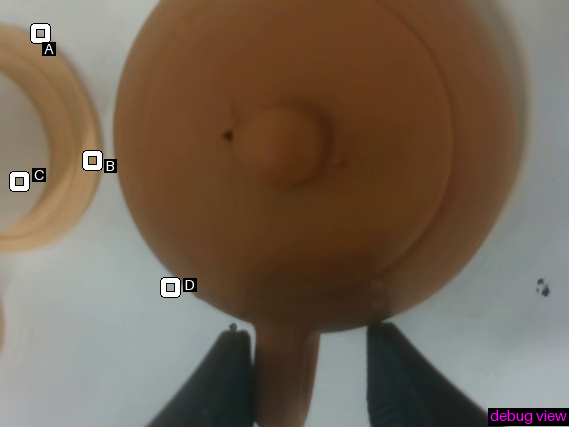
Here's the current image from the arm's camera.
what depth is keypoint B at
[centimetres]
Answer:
16.3
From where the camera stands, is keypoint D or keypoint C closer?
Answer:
keypoint C
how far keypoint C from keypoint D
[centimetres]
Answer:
5.4
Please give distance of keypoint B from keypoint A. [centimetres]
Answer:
4.1
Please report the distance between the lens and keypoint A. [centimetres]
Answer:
16.2
